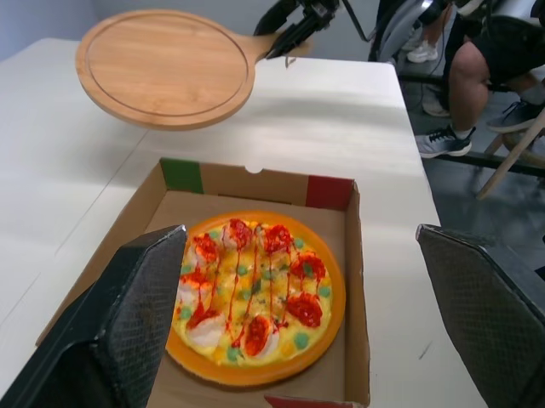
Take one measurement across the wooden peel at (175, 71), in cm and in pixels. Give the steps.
Actual span ≈ 19.5 cm
Edges: (77, 50), (251, 88)
Span in the image = sqrt((251 - 77)^2 + (88 - 50)^2) = 178 px
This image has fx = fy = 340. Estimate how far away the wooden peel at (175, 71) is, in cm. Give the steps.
Depth = focal length * actual span / span in the image = 340 * 19.5 / 178 = 37.2 cm
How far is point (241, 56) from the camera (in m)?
0.41
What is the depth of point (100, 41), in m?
0.39
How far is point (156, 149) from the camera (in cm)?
46.3
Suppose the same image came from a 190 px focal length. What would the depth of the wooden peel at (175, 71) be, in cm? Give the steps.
Depth = focal length * actual span / span in the image = 190 * 19.5 / 178 = 20.8 cm
